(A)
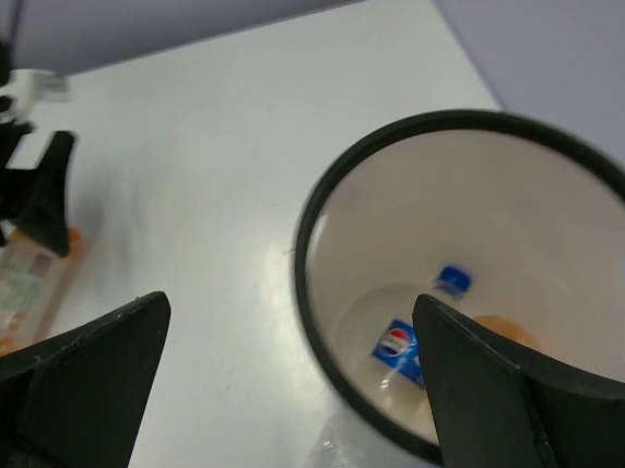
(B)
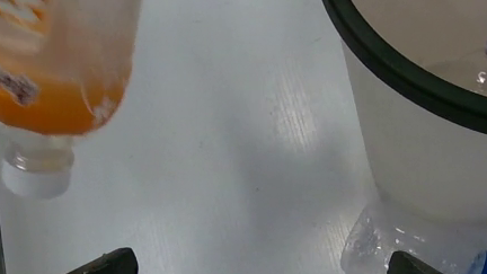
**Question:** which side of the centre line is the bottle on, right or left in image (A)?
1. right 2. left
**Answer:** 2.

